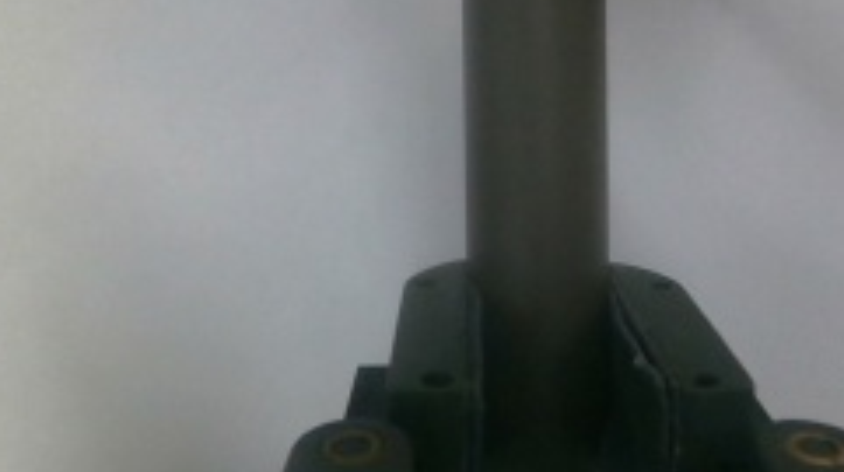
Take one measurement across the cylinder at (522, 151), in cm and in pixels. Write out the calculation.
Real size ≈ 1.6 cm
Edges: (466, 152), (603, 151)
Size in pixels = √((603 - 466)² + (152 - 151)²) = 137 px
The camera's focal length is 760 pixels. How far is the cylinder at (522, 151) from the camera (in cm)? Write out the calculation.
Depth = focal length × real size / size in pixels = 760 × 1.6 / 137 = 8.9 cm
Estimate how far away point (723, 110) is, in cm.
16.6
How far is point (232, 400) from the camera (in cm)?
15.7
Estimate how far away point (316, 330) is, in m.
0.160
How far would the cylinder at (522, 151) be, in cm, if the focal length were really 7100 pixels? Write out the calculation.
Depth = focal length × real size / size in pixels = 7100 × 1.6 / 137 = 82.9 cm
